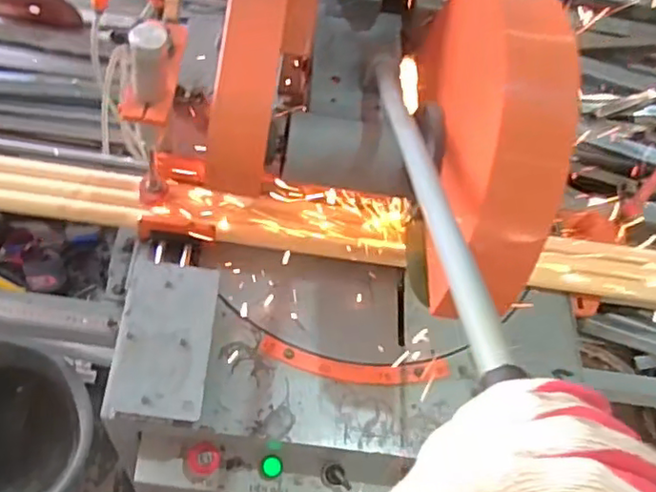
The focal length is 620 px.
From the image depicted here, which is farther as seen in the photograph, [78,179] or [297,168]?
[78,179]

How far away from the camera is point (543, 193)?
56.5 centimetres

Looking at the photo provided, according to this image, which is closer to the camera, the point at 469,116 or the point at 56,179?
the point at 469,116

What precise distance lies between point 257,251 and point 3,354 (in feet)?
2.68

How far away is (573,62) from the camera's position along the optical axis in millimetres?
580

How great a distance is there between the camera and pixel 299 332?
0.83 metres

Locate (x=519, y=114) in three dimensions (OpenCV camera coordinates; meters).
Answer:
(0.164, -0.114, 0.571)

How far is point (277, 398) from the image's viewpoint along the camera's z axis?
773 millimetres

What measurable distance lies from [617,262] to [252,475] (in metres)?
0.60

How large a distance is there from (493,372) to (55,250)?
78.1cm

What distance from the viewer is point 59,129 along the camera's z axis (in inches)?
71.09

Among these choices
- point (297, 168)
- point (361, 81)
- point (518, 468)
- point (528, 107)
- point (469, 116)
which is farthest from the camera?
point (361, 81)

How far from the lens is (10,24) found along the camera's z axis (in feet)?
5.82

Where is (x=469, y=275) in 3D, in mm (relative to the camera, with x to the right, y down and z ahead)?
(87, 19, 402)

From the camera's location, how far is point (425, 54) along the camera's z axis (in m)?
0.84

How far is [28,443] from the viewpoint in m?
1.34

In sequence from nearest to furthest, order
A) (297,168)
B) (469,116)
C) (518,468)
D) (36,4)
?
1. (518,468)
2. (469,116)
3. (297,168)
4. (36,4)

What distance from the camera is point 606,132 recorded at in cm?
188.6

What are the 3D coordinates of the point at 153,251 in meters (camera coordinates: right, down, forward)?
(-0.240, 0.007, 0.825)

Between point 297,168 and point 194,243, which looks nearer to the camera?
point 297,168

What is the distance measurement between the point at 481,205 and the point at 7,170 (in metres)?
0.65

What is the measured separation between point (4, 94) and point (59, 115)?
18.5 cm

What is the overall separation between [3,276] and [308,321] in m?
0.45
